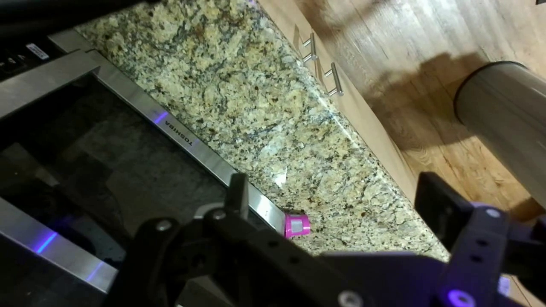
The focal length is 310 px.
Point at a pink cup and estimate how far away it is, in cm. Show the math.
Location: (297, 225)
Edge pixels: (297, 215), (297, 236)
Size in pixels = 236 − 215 = 21 px
Actual size ≈ 3.9 cm
Depth = focal length × actual size / size in pixels = 310 × 3.9 / 21 = 57.6 cm
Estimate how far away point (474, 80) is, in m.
1.264
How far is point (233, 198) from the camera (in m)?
0.130
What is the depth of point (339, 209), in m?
0.576
